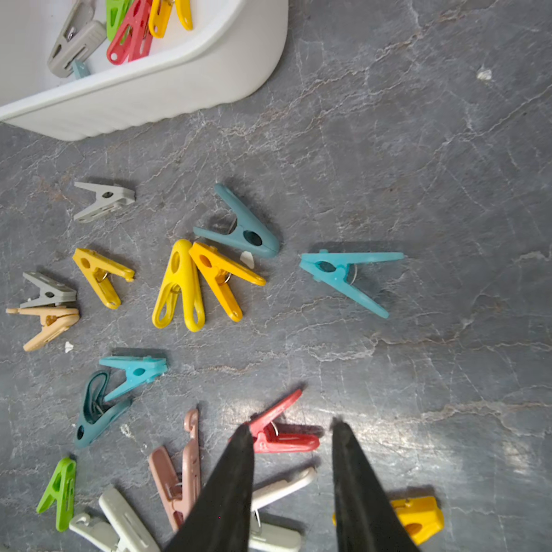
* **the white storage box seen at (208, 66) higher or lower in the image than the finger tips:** Higher.
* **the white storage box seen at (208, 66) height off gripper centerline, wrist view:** Up 10 cm.
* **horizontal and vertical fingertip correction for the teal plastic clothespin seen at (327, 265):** Right 2 cm, up 1 cm.
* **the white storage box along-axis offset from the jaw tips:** 12 cm.
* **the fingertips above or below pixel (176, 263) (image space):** Below.
